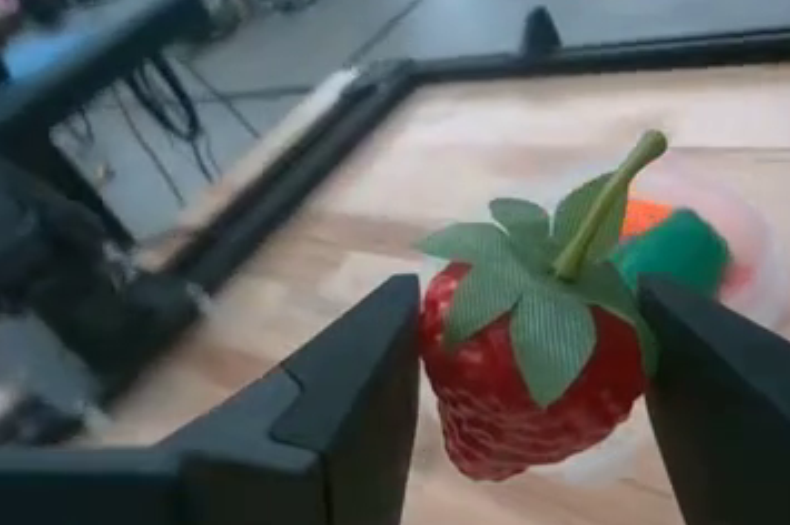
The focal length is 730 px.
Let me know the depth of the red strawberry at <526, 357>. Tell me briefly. It's about 3.6 inches away.
